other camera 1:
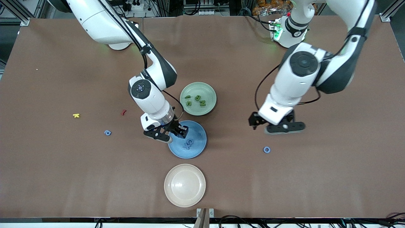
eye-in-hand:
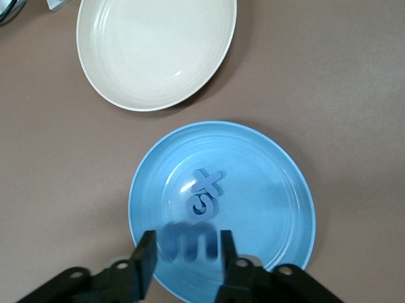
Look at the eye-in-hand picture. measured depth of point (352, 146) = 0.235 m
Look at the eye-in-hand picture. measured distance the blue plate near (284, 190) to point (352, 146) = 0.077 m
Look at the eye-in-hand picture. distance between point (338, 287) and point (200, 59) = 0.280 m
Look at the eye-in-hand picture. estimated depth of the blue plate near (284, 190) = 0.241 m
